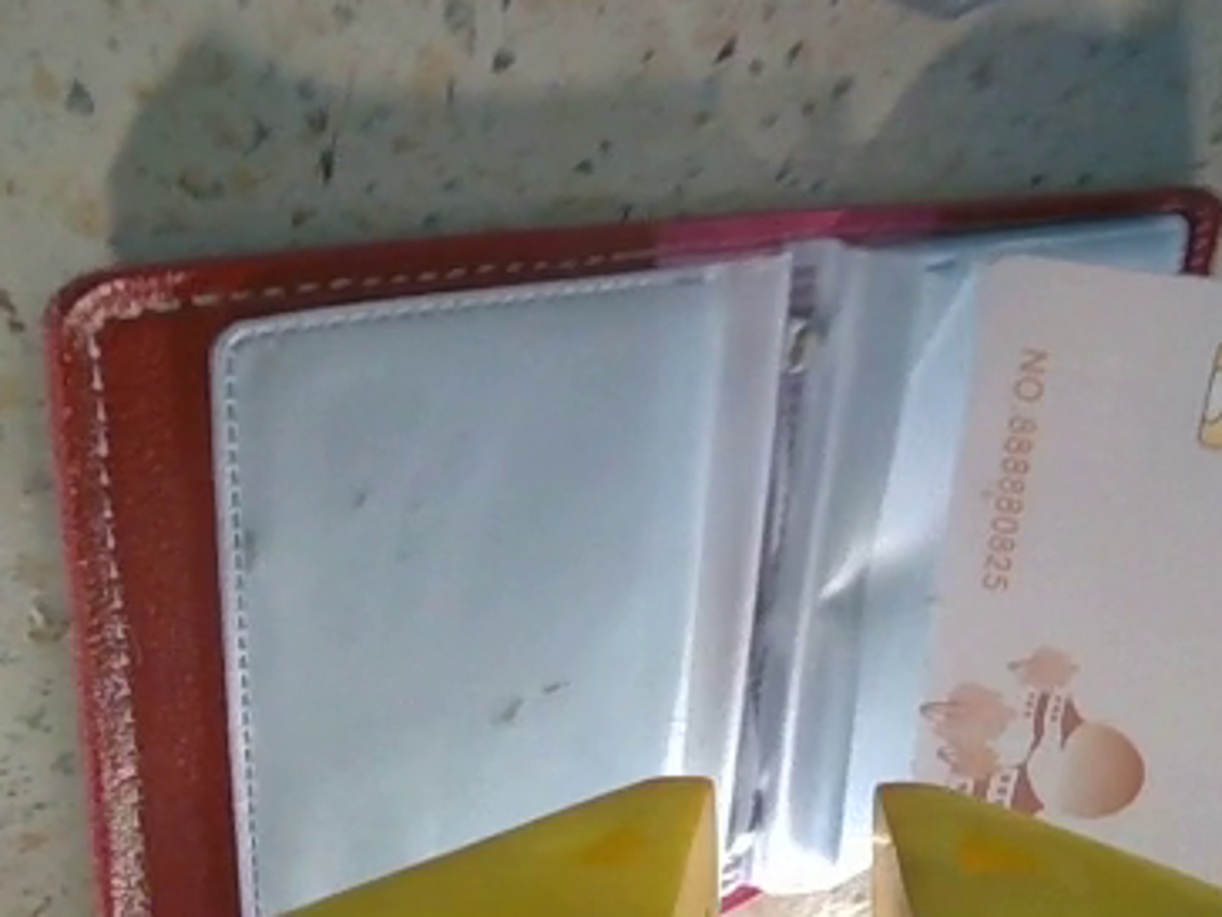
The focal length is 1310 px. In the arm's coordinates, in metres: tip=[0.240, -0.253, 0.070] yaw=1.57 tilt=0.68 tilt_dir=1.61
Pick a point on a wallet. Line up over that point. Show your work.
Wallet: pixel (421, 572)
Going straight down, the gripper lands at: (469, 543)
Gap right in the picture: about -0.006 m
Gap up in the picture: about -0.001 m
Picture right, in the arm's axes = (cos(yaw), sin(yaw)) = (cos(1.57), sin(1.57)) = (0.001, 1.000)
Picture up, in the arm's axes = (-sin(yaw), cos(yaw)) = (-1.000, 0.001)
Move = gap right * picture right + gap up * picture up = -0.006 * (0.001, 1.000) + (-0.001) * (-1.000, 0.001) = (0.001, -0.006) m
New position = tip + move = (0.240, -0.253) + (0.001, -0.006) = (0.241, -0.259) m
Length of the move = sqrt(0.001^2 + (-0.006)^2) = 0.006 m
Lined up to begin with (within 0.02 m)? 0.006 < 0.02, so yes
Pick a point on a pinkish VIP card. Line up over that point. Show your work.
Pinkish VIP card: pixel (1180, 542)
Going straight down, the gripper lands at: (469, 543)
Gap right in the picture: about 0.056 m
Gap up in the picture: about -0.001 m
Picture right, in the arm's axes = (cos(yaw), sin(yaw)) = (cos(1.57), sin(1.57)) = (0.001, 1.000)
Picture up, in the arm's axes = (-sin(yaw), cos(yaw)) = (-1.000, 0.001)
Move = gap right * picture right + gap up * picture up = 0.056 * (0.001, 1.000) + (-0.001) * (-1.000, 0.001) = (0.001, 0.056) m
New position = tip + move = (0.240, -0.253) + (0.001, 0.056) = (0.241, -0.197) m
Length of the move = sqrt(0.001^2 + 0.056^2) = 0.056 m
Lined up to begin with (within 0.02 m)? 0.056 >= 0.02, so no
